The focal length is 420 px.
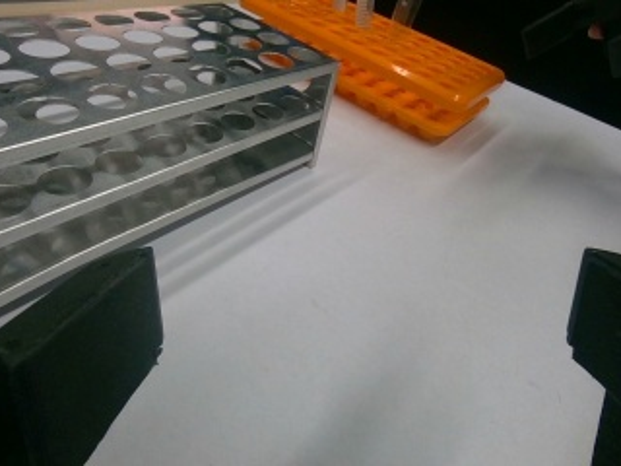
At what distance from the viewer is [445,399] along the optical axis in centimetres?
18.1

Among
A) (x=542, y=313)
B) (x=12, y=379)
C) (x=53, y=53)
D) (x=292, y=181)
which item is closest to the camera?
(x=12, y=379)

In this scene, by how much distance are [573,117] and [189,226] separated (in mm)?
474

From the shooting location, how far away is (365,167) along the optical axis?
12.09 inches

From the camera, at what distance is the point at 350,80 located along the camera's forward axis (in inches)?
14.59

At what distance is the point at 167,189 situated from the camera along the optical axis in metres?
0.209

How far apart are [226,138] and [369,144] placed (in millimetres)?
153

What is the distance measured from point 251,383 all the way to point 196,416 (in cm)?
2.4

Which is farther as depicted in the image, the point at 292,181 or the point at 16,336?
the point at 292,181

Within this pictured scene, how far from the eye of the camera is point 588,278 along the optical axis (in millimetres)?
78

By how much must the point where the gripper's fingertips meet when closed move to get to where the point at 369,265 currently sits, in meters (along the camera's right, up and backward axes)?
(0.019, -0.010, -0.120)

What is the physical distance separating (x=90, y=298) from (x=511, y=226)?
0.284 m

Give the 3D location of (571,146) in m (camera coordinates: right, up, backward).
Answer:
(0.266, 0.088, -0.418)

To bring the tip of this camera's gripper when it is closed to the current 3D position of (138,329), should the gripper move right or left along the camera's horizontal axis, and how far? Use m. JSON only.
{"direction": "left", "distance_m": 0.046}

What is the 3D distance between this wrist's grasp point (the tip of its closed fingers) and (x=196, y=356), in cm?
9.5

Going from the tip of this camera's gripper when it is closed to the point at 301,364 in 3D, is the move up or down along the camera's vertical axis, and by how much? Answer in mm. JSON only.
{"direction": "down", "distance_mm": 48}

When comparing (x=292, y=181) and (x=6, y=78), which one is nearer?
(x=6, y=78)

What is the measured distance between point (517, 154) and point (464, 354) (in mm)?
247

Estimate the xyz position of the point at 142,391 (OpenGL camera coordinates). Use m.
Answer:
(-0.062, -0.059, -0.158)

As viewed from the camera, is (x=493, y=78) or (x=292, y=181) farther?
(x=493, y=78)

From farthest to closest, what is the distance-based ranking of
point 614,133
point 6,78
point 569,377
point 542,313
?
1. point 614,133
2. point 542,313
3. point 569,377
4. point 6,78

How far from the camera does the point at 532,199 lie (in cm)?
32.5

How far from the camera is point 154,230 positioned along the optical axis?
0.675ft

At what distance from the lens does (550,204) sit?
1.064ft

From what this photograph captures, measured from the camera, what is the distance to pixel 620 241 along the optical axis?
1.006ft

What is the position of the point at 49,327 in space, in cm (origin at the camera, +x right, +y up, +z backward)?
(-3.8, -1.4, -6.3)

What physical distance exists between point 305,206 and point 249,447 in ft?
0.470
